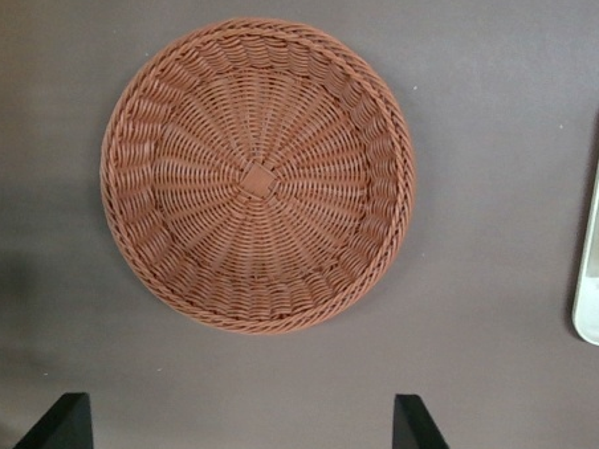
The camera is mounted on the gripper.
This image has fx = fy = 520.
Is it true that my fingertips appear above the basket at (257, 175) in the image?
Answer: no
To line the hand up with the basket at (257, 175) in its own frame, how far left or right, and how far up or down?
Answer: 13 mm to the left, then 54 mm up
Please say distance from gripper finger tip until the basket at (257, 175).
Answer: 372 mm
